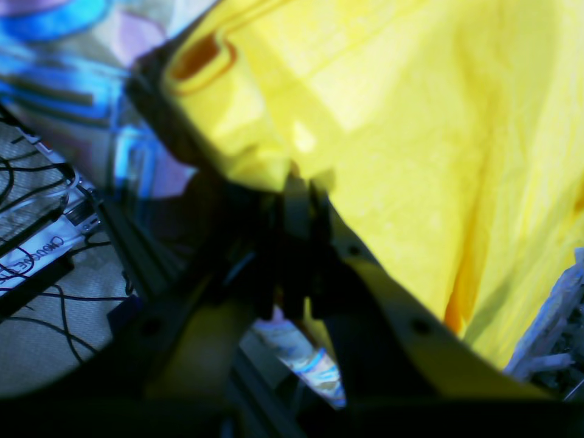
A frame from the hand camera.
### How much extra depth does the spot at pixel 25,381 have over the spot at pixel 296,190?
about 26 in

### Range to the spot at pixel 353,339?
about 3 in

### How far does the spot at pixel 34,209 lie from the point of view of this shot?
about 27 in

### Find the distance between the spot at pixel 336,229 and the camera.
about 4 in

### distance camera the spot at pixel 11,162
about 26 in

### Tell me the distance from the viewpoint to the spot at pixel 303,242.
about 4 in

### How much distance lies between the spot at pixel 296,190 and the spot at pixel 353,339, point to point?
about 2 in

